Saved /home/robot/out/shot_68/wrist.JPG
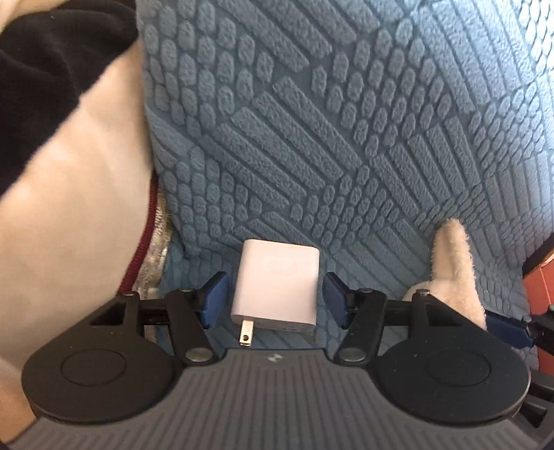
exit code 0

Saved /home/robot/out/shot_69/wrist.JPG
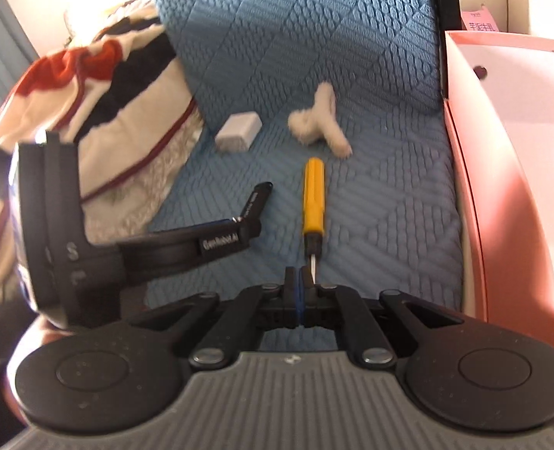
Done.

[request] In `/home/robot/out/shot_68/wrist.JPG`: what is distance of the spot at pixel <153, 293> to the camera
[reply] 14.3 cm
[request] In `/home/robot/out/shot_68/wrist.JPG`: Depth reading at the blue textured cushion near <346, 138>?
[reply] 11.9 cm
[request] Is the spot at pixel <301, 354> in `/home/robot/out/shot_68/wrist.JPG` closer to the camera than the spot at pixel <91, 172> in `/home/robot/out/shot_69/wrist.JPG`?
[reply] yes
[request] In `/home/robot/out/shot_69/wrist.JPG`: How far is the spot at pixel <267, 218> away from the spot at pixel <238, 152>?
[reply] 13.7 cm
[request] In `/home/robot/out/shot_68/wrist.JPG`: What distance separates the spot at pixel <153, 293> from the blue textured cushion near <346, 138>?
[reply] 14.3 cm
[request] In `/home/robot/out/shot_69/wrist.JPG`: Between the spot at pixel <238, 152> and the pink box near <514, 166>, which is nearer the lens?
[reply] the pink box near <514, 166>
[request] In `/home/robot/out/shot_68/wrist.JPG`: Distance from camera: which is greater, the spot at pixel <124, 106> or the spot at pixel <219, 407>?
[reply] the spot at pixel <124, 106>
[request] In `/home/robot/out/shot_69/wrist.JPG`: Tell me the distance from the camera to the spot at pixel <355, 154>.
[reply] 30.4 cm
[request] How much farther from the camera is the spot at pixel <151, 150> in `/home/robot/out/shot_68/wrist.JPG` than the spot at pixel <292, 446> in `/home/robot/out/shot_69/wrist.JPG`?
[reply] 8.8 cm
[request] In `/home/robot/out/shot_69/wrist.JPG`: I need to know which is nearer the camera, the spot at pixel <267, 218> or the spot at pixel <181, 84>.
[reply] the spot at pixel <267, 218>
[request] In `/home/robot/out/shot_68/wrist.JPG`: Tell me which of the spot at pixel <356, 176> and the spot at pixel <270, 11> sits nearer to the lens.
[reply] the spot at pixel <270, 11>
